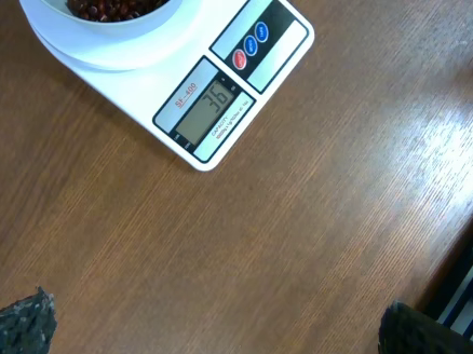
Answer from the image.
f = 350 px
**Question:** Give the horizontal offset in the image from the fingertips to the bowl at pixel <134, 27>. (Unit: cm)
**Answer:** left by 5.8

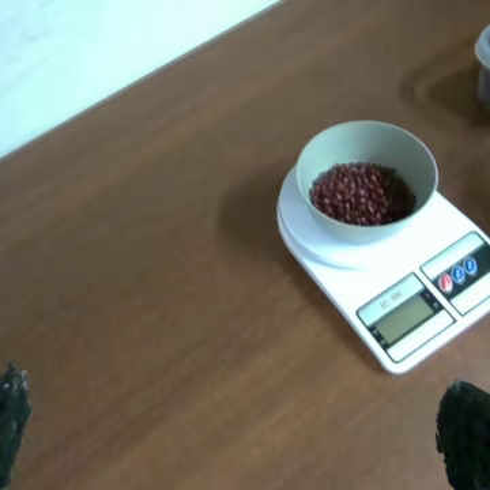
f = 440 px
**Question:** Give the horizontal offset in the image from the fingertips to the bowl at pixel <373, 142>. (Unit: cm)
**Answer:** right by 12.8

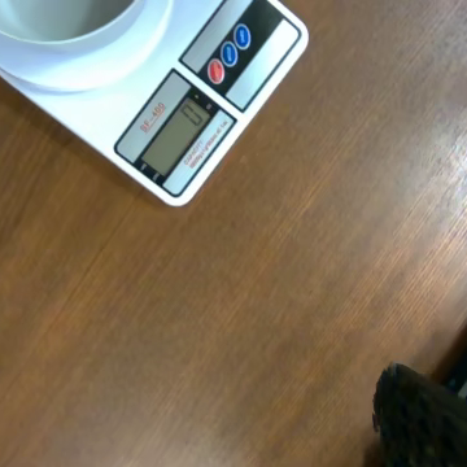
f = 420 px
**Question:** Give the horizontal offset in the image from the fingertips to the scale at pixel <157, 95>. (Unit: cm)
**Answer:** left by 1.9

